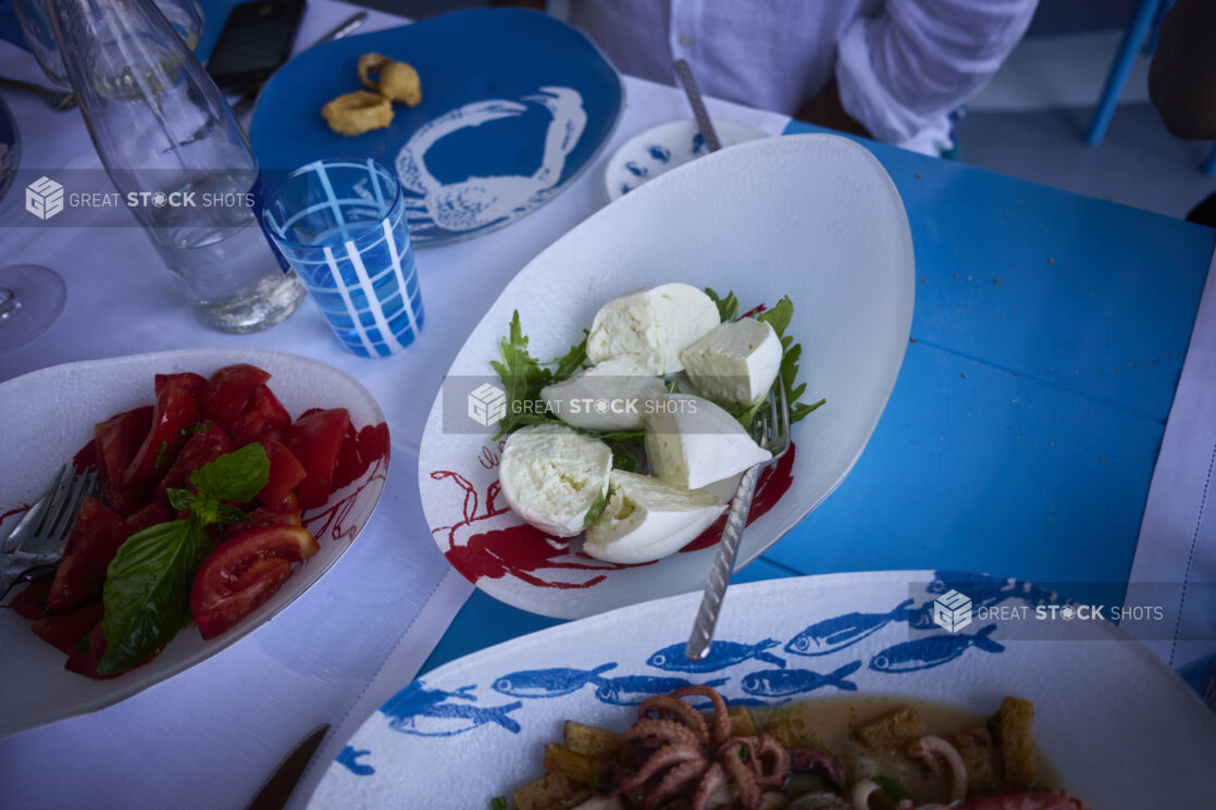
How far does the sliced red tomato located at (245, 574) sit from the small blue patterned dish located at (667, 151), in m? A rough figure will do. 0.39 m.
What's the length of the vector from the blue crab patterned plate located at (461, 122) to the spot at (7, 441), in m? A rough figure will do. 0.37 m.
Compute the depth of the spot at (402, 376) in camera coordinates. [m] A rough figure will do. 0.52 m.
